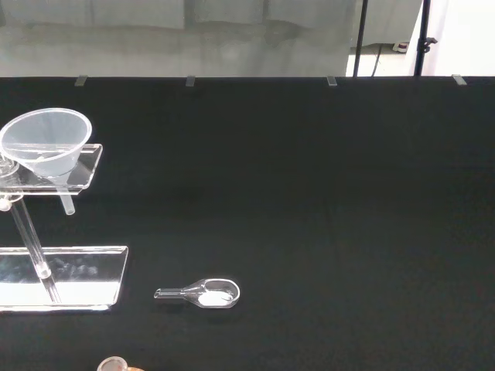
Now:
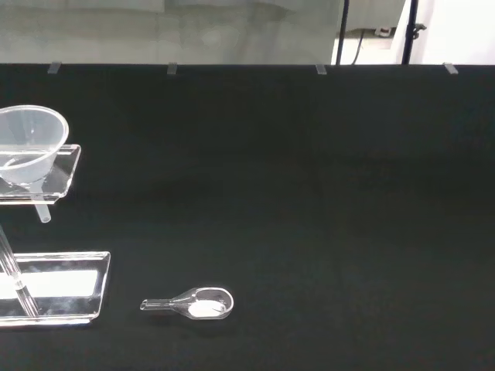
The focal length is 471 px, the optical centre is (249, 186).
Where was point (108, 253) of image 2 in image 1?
[126, 248]
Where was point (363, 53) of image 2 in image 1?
[379, 68]
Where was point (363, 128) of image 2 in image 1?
[370, 136]
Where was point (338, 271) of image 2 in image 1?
[340, 267]
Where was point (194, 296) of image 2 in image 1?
[203, 286]
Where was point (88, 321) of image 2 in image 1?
[107, 307]
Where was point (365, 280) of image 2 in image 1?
[366, 276]
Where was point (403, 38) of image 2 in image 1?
[415, 51]
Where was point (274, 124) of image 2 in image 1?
[285, 131]
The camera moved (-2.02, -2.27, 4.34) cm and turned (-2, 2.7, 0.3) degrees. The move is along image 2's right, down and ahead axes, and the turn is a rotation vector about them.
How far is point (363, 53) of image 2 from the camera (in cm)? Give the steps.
In image 1: (379, 68)
Lens distortion: small
With the camera's turn undone = (379, 68) rotated by (2, -2.7, -0.3) degrees = (356, 51)
Shift in x = 356 - 363 = -7 px, too small to triangulate
Estimated depth ≈ 257.2 cm
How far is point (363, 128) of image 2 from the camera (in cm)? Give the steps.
In image 1: (370, 136)
Lens distortion: small
With the camera's turn undone = (370, 136) rotated by (2, -2.7, -0.3) degrees = (347, 119)
Shift in x = 347 - 363 = -16 px
Pixels from centre = 347 - 249 = 98 px
Depth = (focal length × move right - pixels from centre × move ahead) / shift = (471 × (-2.02) - 98 × 4.34) / (-16) = (-951.42 - 425.32) / (-16) = -1376.74 / (-16) = 86.0 cm
